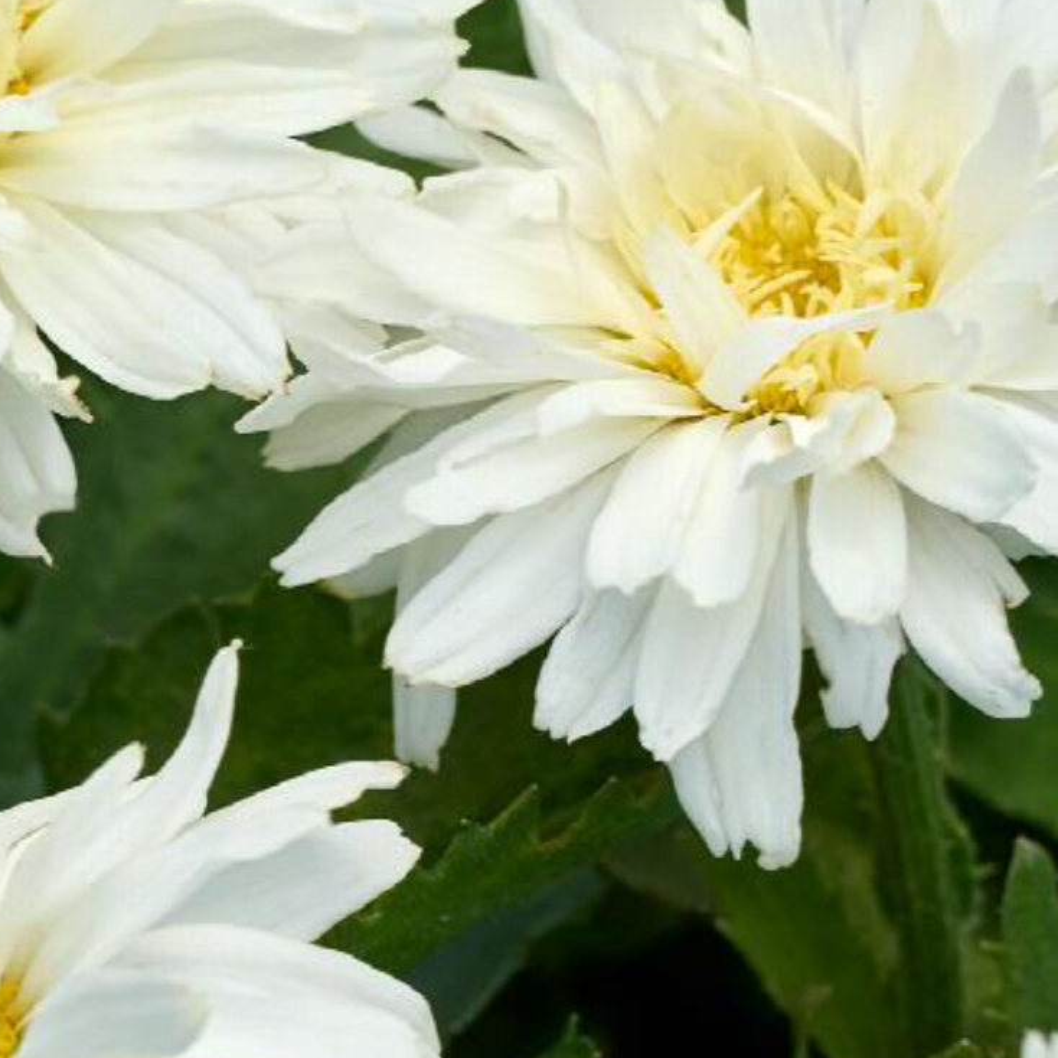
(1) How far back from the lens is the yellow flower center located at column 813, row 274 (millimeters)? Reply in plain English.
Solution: Estimated at 450 millimetres.
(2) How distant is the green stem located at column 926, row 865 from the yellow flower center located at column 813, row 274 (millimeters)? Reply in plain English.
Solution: About 58 millimetres.
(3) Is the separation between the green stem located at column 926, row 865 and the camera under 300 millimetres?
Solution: Nope.
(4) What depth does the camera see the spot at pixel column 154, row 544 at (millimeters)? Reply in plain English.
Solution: The depth is 544 millimetres.
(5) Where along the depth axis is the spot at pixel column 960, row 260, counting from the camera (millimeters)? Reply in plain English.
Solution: Estimated at 431 millimetres.
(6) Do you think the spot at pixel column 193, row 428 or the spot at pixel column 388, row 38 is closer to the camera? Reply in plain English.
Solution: The closer one is the spot at pixel column 388, row 38.
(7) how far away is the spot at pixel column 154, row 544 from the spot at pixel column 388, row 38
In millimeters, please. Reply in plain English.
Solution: Around 105 millimetres, point to point.
